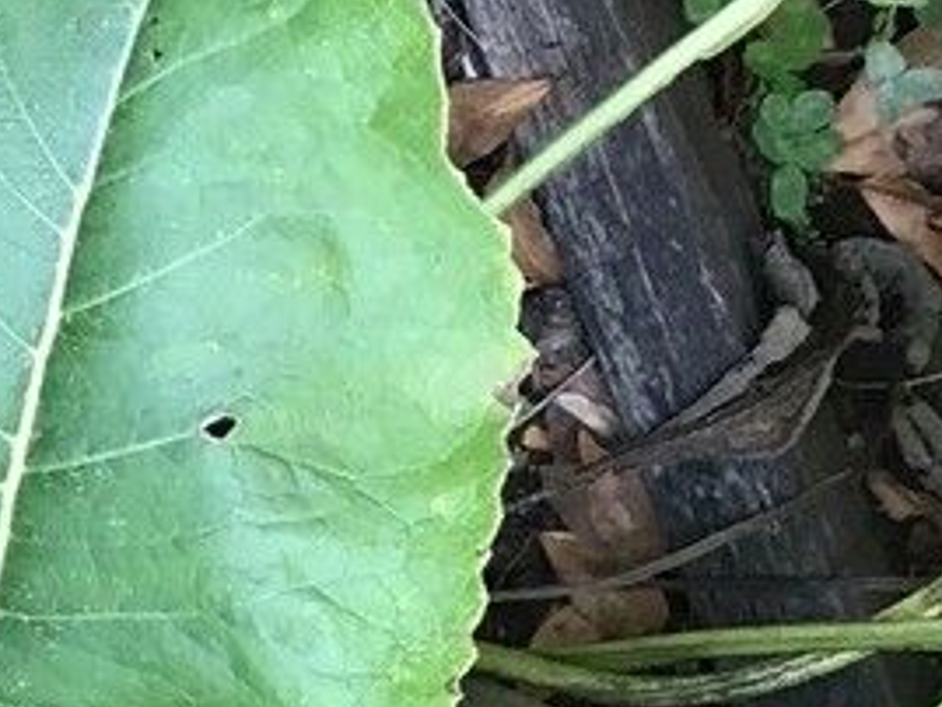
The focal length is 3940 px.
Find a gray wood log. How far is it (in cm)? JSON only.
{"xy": [642, 187], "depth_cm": 90.1}
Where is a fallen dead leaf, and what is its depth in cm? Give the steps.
Pixel: (597, 544)
Edge pixels: (579, 376), (607, 638)
Size in the image = sqrt((607 - 579)^2 + (638 - 376)^2) = 263 px
True size: about 6.1 cm
Depth = focal length * true size / size in the image = 3940 * 6.1 / 263 = 91.4 cm
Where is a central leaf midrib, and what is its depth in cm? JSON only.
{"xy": [43, 365], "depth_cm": 69.7}
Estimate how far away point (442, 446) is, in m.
0.68
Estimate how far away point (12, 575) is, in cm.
71.4
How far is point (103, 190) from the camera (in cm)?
68.7
